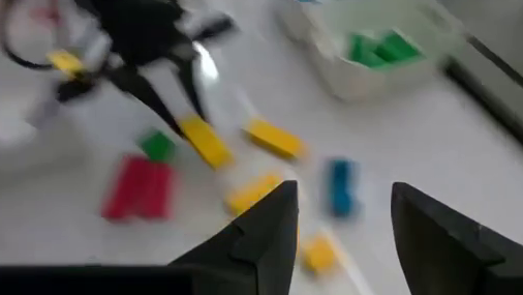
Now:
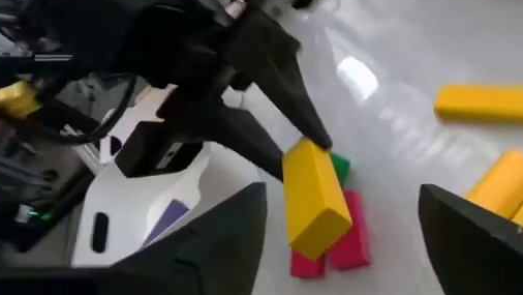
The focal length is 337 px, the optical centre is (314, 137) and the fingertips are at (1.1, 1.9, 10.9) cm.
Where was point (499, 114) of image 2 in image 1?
[277, 147]
